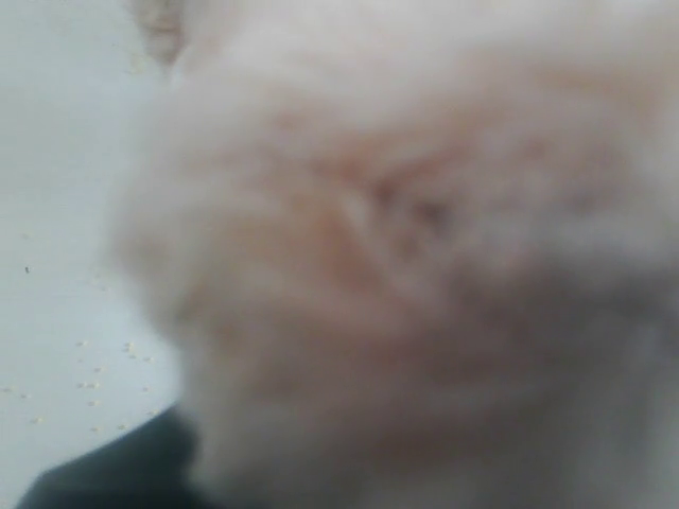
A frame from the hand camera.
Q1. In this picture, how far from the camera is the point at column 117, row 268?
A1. 22.5 centimeters

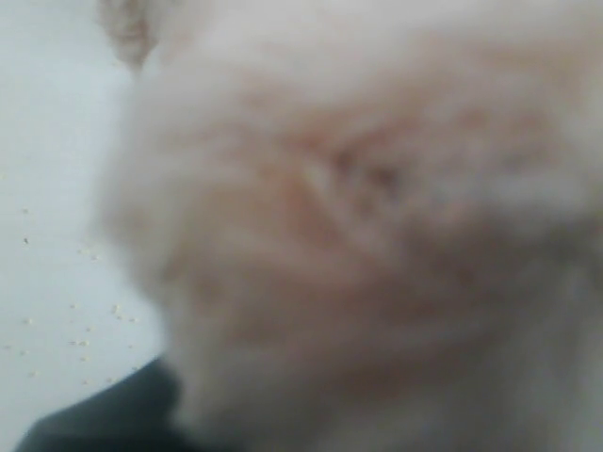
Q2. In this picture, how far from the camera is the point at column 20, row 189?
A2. 20.2 centimeters

